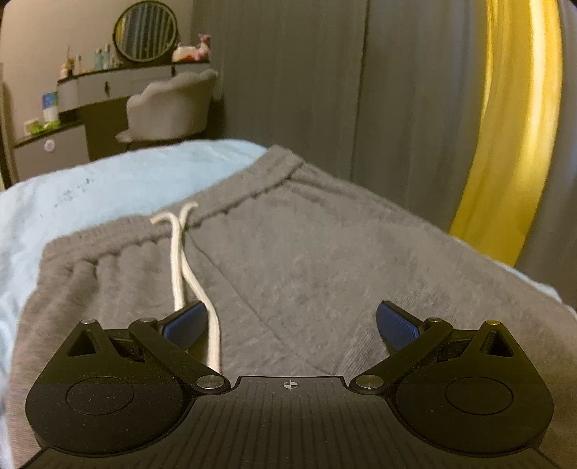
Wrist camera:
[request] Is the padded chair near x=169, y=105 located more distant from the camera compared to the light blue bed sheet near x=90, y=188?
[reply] yep
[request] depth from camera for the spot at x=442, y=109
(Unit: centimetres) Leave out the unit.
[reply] 75.6
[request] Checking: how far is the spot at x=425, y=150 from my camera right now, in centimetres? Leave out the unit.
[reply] 86.6
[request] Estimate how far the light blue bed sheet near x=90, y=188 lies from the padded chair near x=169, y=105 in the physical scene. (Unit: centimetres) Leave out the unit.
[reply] 98.3
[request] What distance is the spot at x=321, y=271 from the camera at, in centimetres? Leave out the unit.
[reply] 20.4
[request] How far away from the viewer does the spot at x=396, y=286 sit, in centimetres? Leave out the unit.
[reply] 20.2
